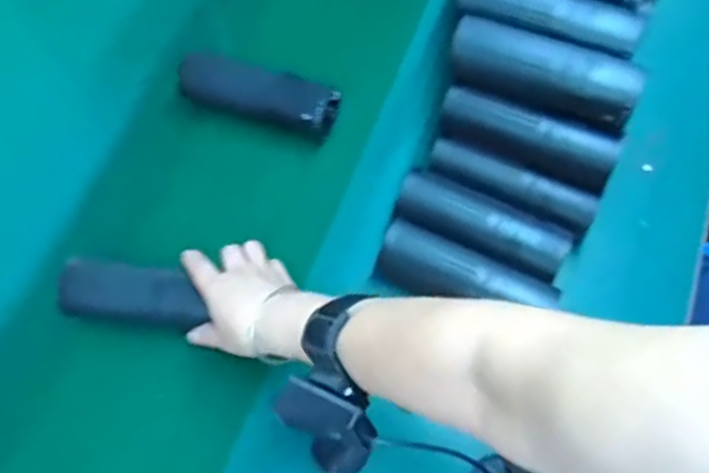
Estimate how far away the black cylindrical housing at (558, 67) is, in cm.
61.2
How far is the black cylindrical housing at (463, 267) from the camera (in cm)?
64.2
